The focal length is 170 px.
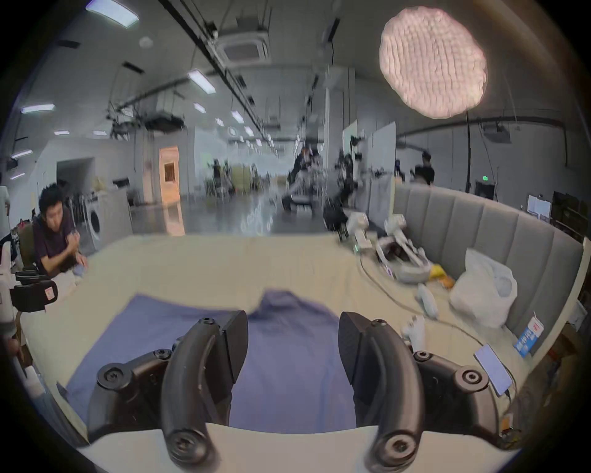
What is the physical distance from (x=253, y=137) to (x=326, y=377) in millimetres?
7781

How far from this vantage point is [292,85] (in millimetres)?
5069

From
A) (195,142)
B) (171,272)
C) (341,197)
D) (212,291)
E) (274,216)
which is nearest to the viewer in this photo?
(212,291)

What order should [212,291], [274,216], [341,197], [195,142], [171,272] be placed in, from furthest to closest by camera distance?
1. [195,142]
2. [274,216]
3. [341,197]
4. [171,272]
5. [212,291]

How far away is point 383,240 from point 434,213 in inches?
11.77

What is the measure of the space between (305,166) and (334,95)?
3.429 m

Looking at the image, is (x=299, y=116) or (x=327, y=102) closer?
(x=327, y=102)

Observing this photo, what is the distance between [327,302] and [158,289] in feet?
1.876

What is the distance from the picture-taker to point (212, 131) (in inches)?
225.32

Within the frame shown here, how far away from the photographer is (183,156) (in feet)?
18.236

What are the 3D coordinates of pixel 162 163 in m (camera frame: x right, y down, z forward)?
(-5.491, -3.003, 5.409)

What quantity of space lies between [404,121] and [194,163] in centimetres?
853.4

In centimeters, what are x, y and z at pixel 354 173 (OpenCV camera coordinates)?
(87.3, -93.2, 239.5)

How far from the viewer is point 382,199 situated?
270.0 centimetres

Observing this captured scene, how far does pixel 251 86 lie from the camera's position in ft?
16.115

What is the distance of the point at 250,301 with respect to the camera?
0.481m

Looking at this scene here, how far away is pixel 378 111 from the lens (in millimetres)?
5124

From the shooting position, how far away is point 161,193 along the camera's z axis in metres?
5.712

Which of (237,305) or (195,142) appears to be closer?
(237,305)

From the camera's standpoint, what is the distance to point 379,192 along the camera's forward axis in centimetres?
280.3

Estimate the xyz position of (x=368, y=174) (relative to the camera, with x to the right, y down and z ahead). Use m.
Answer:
(1.090, -0.929, 2.363)

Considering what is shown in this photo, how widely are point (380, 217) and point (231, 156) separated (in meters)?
6.130

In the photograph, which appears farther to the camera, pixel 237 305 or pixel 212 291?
pixel 212 291
